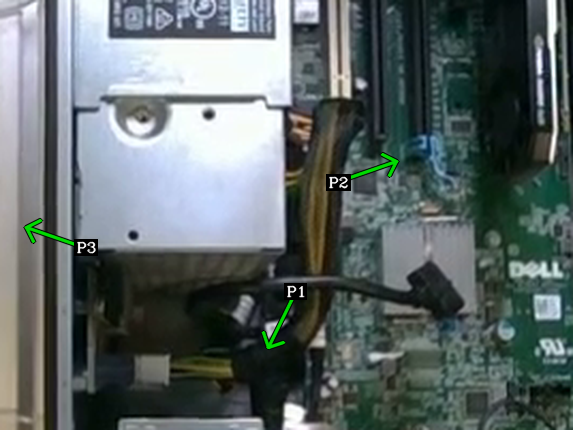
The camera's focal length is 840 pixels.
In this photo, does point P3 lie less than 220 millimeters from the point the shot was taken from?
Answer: No.
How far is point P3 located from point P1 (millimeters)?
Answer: 156 millimeters.
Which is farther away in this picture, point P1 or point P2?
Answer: Point P2.
